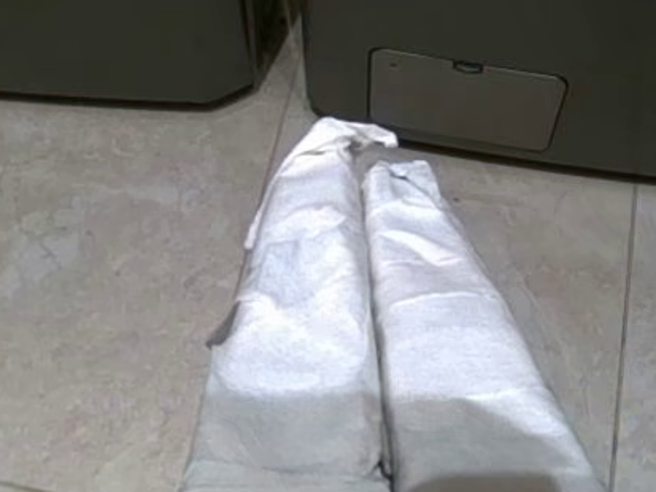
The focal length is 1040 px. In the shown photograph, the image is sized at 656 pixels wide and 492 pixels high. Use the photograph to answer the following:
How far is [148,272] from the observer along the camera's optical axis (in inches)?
42.03

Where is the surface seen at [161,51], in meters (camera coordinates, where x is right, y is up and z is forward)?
(-0.171, 0.196, 1.041)

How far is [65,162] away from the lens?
3.760 feet

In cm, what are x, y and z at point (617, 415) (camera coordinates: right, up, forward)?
(26.0, -15.4, 97.3)

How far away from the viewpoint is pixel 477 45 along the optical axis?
916mm

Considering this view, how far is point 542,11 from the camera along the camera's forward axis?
86.2 centimetres

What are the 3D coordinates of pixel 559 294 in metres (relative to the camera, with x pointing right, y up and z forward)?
(0.220, -0.047, 1.028)

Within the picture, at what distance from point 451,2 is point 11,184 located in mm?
543

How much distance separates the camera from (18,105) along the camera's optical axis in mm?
1192

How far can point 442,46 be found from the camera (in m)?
0.93

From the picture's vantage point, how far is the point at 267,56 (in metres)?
1.15

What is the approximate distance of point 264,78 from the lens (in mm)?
1165

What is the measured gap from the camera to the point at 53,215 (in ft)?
3.66

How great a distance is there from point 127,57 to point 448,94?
1.083ft

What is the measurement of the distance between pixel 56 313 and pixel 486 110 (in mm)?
474
